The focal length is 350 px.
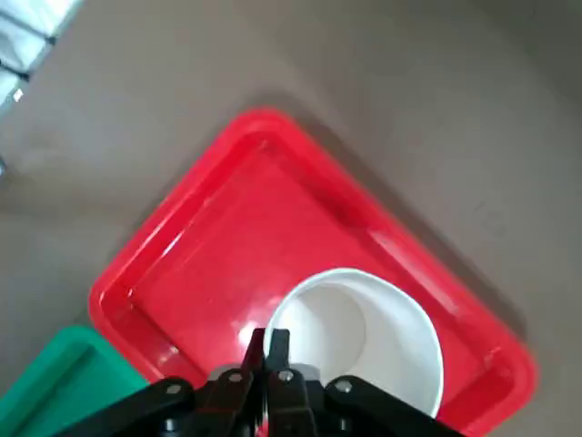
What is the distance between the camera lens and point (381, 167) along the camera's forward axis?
30.4 cm

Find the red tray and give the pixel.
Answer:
[246, 247]

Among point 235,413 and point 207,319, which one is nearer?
point 235,413

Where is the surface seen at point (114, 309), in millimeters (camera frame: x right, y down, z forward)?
(-166, 83, 326)

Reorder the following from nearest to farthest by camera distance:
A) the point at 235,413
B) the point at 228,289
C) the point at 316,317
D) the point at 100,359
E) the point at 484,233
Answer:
the point at 235,413 → the point at 316,317 → the point at 484,233 → the point at 228,289 → the point at 100,359

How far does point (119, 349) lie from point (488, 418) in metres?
0.324

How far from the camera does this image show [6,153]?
0.351 metres

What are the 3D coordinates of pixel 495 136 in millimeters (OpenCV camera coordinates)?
(168, -69, 289)

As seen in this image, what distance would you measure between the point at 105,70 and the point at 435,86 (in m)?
0.297

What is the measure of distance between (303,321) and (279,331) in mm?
46

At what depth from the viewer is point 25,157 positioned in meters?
0.349

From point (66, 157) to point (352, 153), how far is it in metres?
0.276

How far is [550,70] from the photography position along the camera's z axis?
27.7 cm

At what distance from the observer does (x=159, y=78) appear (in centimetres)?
32.1

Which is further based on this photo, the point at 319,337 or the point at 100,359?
the point at 100,359

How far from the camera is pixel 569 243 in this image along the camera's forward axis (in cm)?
29.1

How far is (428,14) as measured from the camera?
0.284 metres

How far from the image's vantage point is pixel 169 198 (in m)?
0.297
